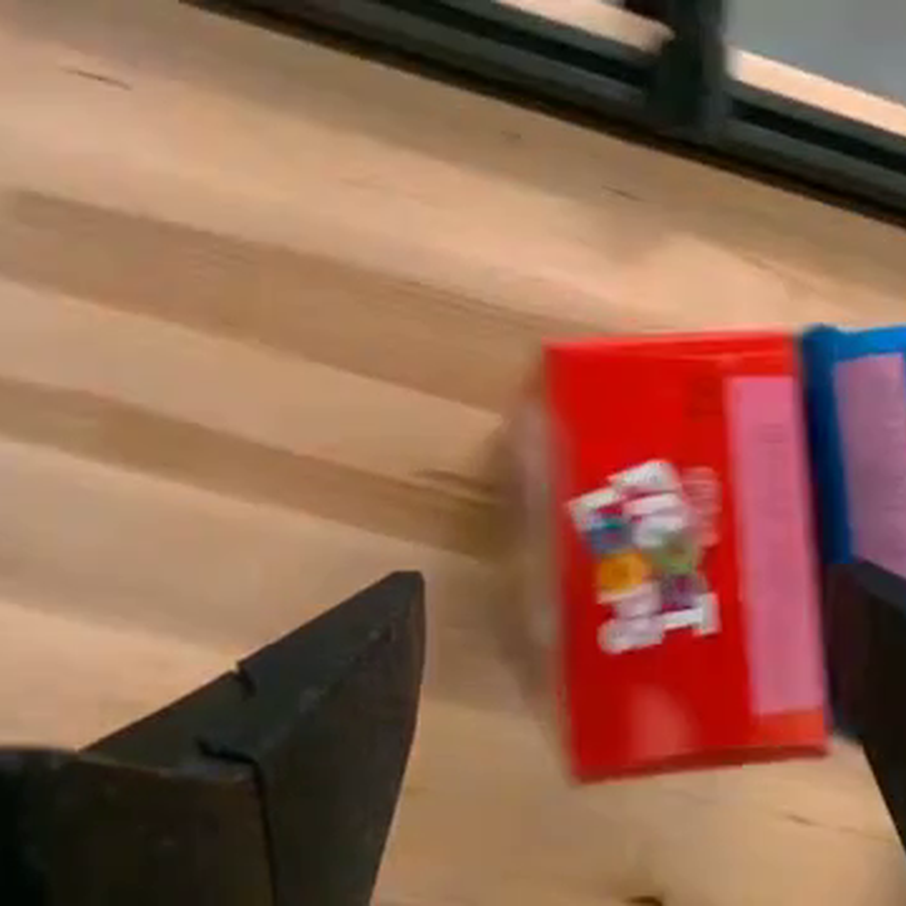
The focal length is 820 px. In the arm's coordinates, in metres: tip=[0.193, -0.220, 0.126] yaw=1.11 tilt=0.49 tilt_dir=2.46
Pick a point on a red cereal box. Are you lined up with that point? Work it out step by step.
Red cereal box: pixel (690, 552)
Going straight down, the gripper lands at: (612, 587)
Offset right in the picture ≈ 0.012 m
Offset up in the picture ≈ 0.005 m
Picture right, in the arm's axes = (cos(yaw), sin(yaw)) = (cos(1.11), sin(1.11)) = (0.445, 0.896)
Picture up, in the arm's axes = (-sin(yaw), cos(yaw)) = (-0.896, 0.445)
Move = offset right × picture right + offset up × picture up = 0.012 × (0.445, 0.896) + 0.005 × (-0.896, 0.445) = (0.001, 0.013) m
New position = tip + move = (0.193, -0.220) + (0.001, 0.013) = (0.194, -0.207) m
Distance to move = √(0.001² + 0.013²) = 0.013 m
Lined up (within 0.02 m)? 0.013 < 0.02, so yes
